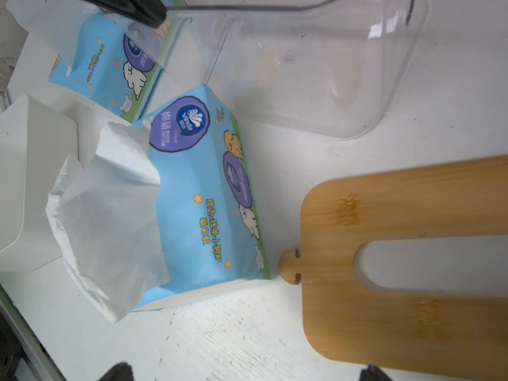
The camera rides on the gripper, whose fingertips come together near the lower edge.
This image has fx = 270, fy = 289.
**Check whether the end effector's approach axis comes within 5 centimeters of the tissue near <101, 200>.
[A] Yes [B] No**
[B]

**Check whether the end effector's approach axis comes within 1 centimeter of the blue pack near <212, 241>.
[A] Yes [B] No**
[B]

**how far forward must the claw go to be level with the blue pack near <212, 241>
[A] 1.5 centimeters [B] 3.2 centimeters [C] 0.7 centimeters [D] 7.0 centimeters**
[D]

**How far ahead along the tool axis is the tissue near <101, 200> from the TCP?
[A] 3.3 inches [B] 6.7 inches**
[A]

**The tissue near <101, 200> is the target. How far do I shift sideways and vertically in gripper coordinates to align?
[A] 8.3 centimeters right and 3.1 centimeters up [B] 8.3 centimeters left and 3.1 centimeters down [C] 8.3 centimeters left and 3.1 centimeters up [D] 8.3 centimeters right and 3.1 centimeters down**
[C]

